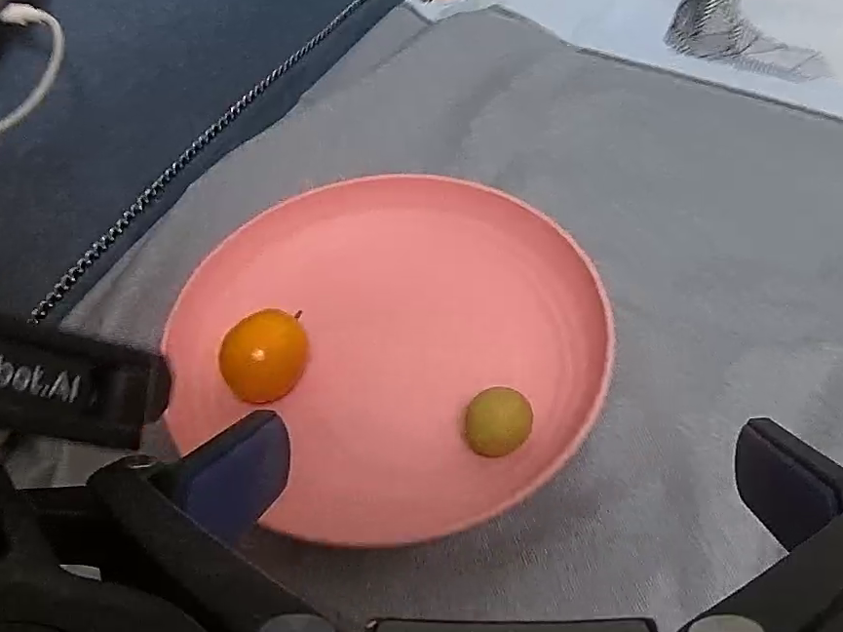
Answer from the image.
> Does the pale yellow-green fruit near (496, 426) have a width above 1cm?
yes
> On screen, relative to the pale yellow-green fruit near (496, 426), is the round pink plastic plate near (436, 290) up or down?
up
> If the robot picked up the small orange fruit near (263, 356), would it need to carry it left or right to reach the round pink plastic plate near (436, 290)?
right
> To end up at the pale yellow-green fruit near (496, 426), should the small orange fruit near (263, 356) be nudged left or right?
right
